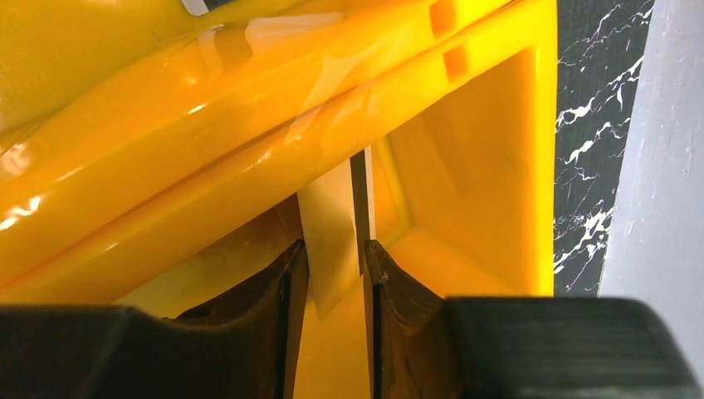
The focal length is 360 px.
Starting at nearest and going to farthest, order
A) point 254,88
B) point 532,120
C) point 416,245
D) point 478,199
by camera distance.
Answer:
point 254,88
point 532,120
point 478,199
point 416,245

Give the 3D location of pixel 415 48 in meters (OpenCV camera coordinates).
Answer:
(0.013, -0.031, 0.072)

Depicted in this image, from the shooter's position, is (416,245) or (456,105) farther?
(416,245)

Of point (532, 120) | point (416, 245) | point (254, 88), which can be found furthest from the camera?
point (416, 245)

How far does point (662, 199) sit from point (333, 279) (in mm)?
344

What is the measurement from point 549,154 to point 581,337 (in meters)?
0.089

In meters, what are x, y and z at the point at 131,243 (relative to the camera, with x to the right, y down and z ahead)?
(-0.040, 0.007, 0.065)

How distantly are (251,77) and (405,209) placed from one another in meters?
0.140

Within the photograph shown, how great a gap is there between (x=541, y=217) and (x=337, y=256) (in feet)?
0.250

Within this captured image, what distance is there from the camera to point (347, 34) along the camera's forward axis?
2.62 inches

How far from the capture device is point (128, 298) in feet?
0.427

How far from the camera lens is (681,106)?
286 millimetres

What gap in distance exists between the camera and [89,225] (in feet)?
0.203

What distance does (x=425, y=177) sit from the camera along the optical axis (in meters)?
0.161

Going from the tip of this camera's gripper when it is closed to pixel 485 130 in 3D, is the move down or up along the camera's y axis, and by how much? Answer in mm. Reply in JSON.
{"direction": "up", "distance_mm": 40}

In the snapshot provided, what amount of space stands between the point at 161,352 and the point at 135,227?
0.032 meters

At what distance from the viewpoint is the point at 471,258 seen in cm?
16.8

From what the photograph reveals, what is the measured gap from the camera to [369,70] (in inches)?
2.75

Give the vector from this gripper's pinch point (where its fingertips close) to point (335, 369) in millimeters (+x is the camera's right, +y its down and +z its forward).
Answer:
(1, 52, 1)

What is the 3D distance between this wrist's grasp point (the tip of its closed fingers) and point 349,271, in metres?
0.016

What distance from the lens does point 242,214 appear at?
0.073 m

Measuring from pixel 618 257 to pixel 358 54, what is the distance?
0.439 m

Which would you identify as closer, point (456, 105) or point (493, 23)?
point (493, 23)

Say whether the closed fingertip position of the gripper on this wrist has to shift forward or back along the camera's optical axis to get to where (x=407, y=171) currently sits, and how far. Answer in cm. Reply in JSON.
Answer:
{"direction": "forward", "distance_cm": 2.3}

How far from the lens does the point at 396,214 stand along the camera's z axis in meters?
0.190

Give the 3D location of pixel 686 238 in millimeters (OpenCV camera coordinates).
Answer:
(305, 33, 325)
